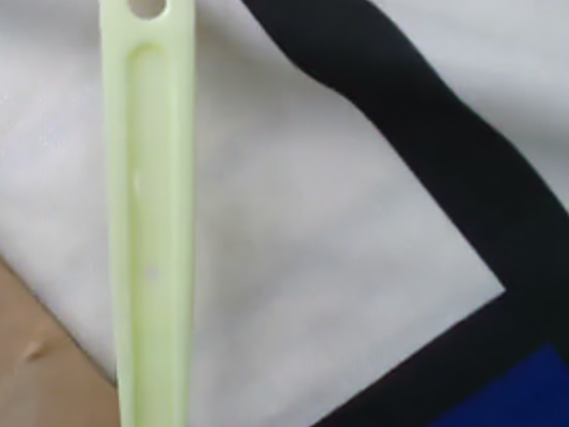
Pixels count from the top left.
depth reading for pixel column 490, row 153 (millimeters)	281
pixel column 226, row 344 depth estimate (millimeters)	292
range to pixel column 317, row 65 (millimeters)	273
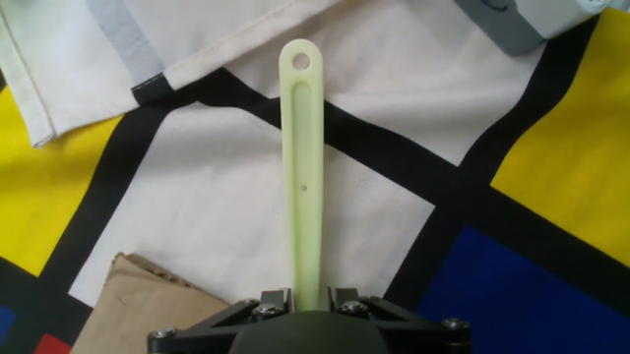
depth reading for pixel column 170, row 154 (millimeters)	263
pixel column 180, row 67 depth estimate (millimeters)	247
range to pixel column 257, row 57 (millimeters)	263
